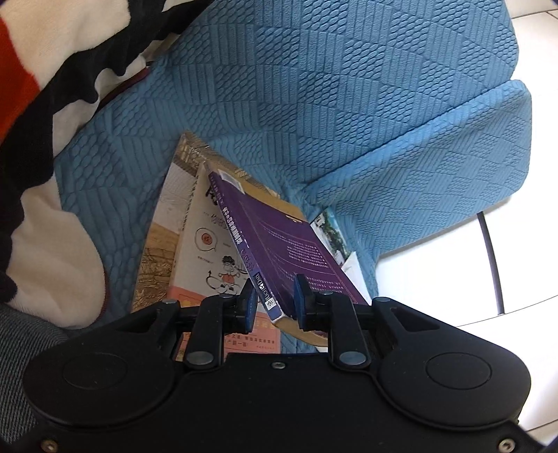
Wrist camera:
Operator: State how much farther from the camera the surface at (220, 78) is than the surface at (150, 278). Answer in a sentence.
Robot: Depth-wise, the surface at (220, 78) exceeds the surface at (150, 278) by 12.0 centimeters.
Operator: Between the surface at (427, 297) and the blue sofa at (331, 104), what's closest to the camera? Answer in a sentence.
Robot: Between the blue sofa at (331, 104) and the surface at (427, 297), the nearer to the camera turns out to be the blue sofa at (331, 104).
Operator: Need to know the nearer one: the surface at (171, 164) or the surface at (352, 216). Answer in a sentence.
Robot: Comparing how far the surface at (171, 164) and the surface at (352, 216) are from the camera, the nearer is the surface at (171, 164).
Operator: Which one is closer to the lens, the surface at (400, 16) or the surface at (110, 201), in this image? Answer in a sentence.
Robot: Of the surface at (400, 16) and the surface at (110, 201), nearest the camera position is the surface at (110, 201).
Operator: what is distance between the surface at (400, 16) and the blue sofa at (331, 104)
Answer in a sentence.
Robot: The straight-line distance between the surface at (400, 16) and the blue sofa at (331, 104) is 18.5 centimeters.
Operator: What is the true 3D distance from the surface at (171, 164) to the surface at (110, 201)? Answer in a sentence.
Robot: The actual distance between the surface at (171, 164) and the surface at (110, 201) is close to 8.6 centimeters.
